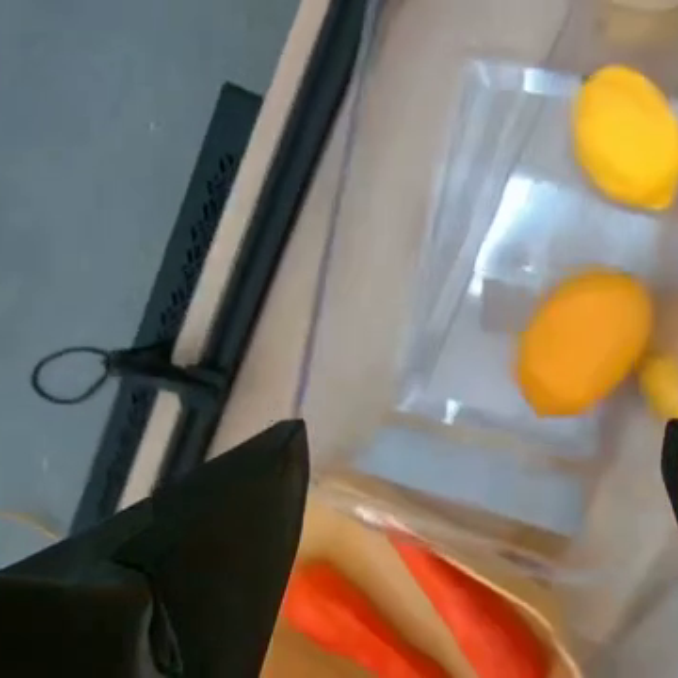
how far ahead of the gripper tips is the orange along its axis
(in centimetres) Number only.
17.2
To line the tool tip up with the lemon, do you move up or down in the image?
up
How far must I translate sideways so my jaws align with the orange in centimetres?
right: 6.2
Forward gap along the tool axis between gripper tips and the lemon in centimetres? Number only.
19.7
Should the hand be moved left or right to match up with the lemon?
right
